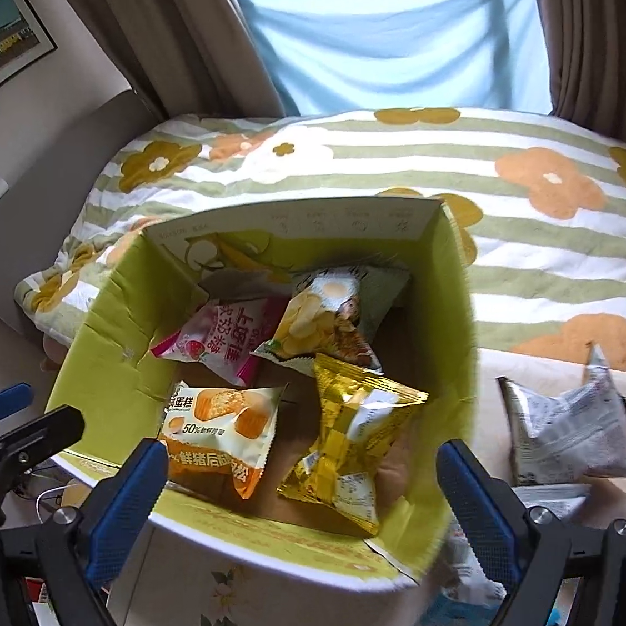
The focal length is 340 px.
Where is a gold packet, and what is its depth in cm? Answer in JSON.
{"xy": [349, 442], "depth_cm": 21.4}
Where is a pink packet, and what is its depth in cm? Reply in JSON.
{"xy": [221, 341], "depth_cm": 32.1}
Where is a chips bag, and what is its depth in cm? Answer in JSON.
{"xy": [326, 319], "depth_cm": 24.9}
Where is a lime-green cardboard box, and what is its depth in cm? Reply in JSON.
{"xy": [99, 370], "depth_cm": 28.4}
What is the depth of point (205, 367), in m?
0.352
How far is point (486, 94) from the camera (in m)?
0.878
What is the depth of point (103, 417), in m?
0.281
